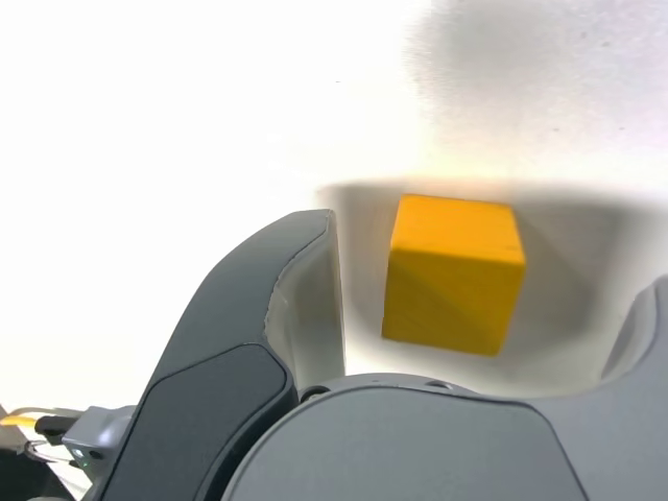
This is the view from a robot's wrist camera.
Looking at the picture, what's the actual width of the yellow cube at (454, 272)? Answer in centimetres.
Approximately 4.0 cm.
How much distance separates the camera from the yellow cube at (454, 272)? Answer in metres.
Approximately 0.123 m.
